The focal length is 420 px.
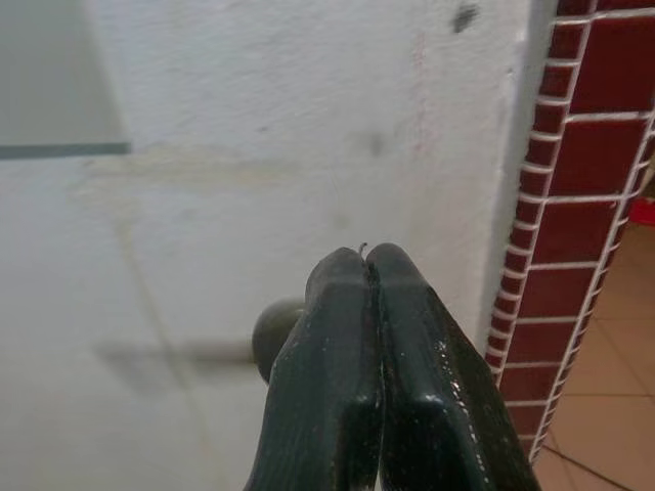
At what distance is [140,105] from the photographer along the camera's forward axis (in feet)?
0.925

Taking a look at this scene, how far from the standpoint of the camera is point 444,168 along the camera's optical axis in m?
0.296

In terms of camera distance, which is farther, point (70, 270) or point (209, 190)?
point (70, 270)

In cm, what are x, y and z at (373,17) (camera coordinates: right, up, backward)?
(2.8, 13.5, -25.0)

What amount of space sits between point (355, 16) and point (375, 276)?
0.724ft

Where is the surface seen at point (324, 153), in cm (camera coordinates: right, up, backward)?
(-0.2, 6.1, -29.5)

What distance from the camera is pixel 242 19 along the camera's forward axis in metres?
0.254

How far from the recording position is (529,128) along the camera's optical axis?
0.275 metres

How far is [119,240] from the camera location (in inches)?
13.33

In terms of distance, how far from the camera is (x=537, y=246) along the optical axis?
0.953 ft

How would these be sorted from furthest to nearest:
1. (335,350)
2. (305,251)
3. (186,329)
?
(186,329)
(305,251)
(335,350)

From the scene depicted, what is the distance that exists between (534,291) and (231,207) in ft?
0.779

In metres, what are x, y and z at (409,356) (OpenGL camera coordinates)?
(0.012, -0.018, -0.062)

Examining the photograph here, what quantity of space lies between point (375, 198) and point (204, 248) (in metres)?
0.144

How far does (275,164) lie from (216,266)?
10.6 centimetres

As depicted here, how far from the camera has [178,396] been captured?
430 mm

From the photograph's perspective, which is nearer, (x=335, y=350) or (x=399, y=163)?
(x=335, y=350)

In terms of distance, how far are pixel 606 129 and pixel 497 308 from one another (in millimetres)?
148

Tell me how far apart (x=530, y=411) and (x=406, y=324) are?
1.259 ft

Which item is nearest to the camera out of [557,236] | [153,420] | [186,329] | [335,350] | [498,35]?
[335,350]

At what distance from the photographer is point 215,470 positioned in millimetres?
491

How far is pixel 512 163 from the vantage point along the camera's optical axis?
0.948 feet

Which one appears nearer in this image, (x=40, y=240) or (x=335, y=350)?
(x=335, y=350)
